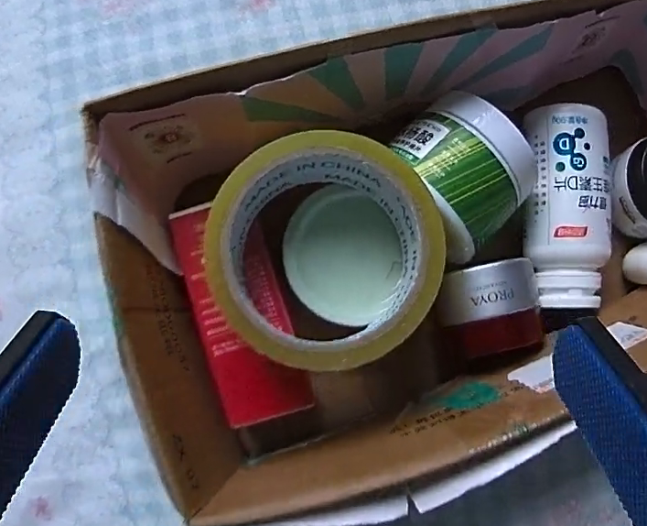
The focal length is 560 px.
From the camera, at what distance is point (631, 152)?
277mm

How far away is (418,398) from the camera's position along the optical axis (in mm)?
274

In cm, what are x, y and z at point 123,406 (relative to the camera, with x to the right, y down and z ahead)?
(-10.7, 8.1, 28.8)

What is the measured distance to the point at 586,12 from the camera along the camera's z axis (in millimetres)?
231

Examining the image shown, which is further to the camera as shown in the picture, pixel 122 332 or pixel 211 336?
pixel 211 336

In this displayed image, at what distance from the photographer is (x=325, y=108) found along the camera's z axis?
10.29 inches

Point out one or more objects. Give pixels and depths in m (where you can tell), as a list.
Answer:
- yellow tape roll [324, 332]
- white bottle [566, 208]: 0.264 m
- red box [237, 347]
- red-and-silver jar [492, 307]: 0.253 m
- green-labelled jar [473, 170]: 0.243 m
- cardboard box [501, 425]: 0.205 m

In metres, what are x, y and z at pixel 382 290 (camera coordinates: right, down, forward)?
(0.027, 0.013, 0.260)

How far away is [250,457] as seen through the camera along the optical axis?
0.270 metres

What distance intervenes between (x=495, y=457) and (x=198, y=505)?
0.113 meters

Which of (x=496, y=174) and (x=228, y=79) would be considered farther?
(x=496, y=174)

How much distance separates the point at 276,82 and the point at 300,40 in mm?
110

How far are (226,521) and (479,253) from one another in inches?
7.18

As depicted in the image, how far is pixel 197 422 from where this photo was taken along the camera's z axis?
23.1 centimetres

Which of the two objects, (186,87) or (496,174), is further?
(496,174)

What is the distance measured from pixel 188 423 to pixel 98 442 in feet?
0.322

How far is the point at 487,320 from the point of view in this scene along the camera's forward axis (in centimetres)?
25.3

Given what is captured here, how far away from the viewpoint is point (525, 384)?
0.766 feet
